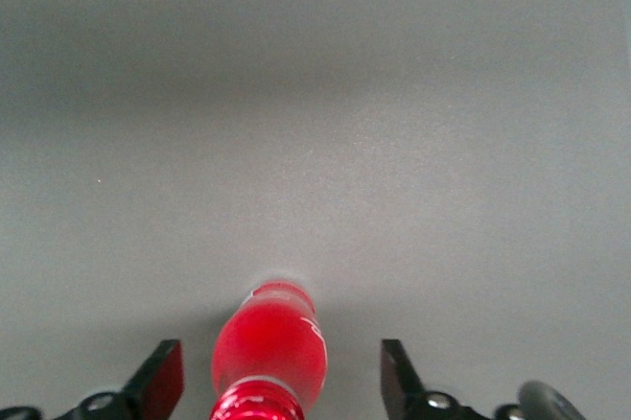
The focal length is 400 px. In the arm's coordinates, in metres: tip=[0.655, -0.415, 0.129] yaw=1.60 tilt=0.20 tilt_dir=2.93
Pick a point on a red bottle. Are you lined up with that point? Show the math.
Red bottle: pixel (267, 364)
Where the gripper would land: (276, 351)
Error right in the image ≈ -0.002 m
Error up in the image ≈ 0.000 m
Image right, in the arm's axes = (cos(yaw), sin(yaw)) = (cos(1.60), sin(1.60)) = (-0.029, 1.000)
Image up, in the arm's axes = (-sin(yaw), cos(yaw)) = (-1.000, -0.029)
Move = error right * image right + error up * image up = -0.002 * (-0.029, 1.000) + 0.000 * (-1.000, -0.029) = (0.000, -0.002) m
Target = tip + move = (0.655, -0.415) + (0.000, -0.002) = (0.655, -0.417) m
Length of the move = sqrt(0.000^2 + (-0.002)^2) = 0.002 m
Lined up (within 0.02 m)? 0.002 < 0.02, so yes
